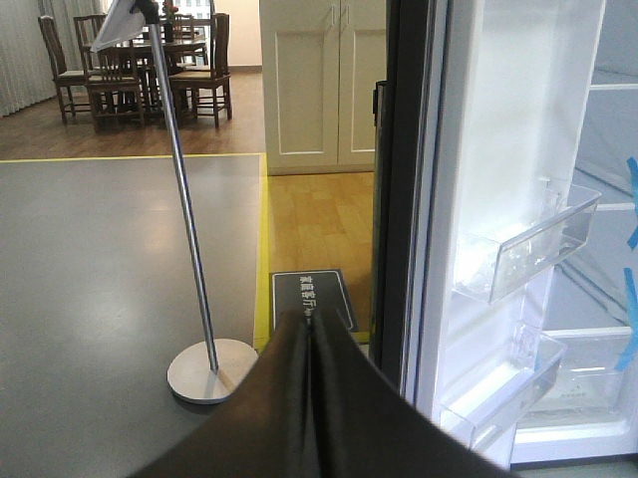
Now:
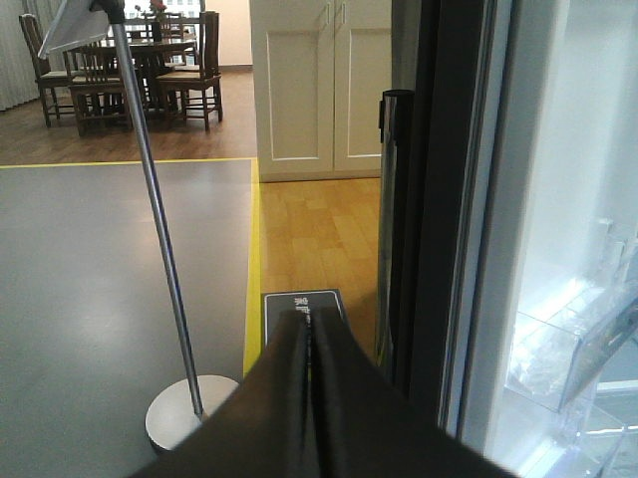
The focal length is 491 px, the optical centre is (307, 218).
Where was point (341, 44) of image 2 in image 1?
[345, 44]
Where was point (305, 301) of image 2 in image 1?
[309, 279]
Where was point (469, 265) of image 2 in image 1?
[425, 196]
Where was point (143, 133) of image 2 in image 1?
[171, 118]
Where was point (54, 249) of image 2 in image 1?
[77, 234]
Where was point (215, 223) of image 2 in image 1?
[226, 212]
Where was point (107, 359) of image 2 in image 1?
[130, 327]
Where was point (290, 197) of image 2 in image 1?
[296, 189]
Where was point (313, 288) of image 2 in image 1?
[317, 268]
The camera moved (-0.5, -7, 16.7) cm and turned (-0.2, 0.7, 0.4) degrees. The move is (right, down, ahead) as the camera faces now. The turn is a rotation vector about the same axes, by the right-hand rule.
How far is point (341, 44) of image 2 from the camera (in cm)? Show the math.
In image 1: (345, 44)
Lens distortion: small
Without the rotation = (345, 44) rotated by (0.2, -0.7, -0.4) degrees = (338, 42)
Parallax in x = 338 − 341 = -3 px, too small to triangulate
Depth by eye ≈ 286.3 cm
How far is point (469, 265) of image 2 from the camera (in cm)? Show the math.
In image 1: (425, 196)
Lens distortion: small
Without the rotation = (425, 196) rotated by (0.2, -0.7, -0.4) degrees = (419, 194)
Parallax in y = 194 − 265 = -71 px
Pixels from centre = 194 − 218 = -24 px
Depth = (focal length × move down − pixels from centre × move ahead) / parallax = (491 × (-7) − (-24) × 16.7) / (-71) = (-3437 − (-400.8)) / (-71) = -3036.2 / (-71) = 42.8 cm
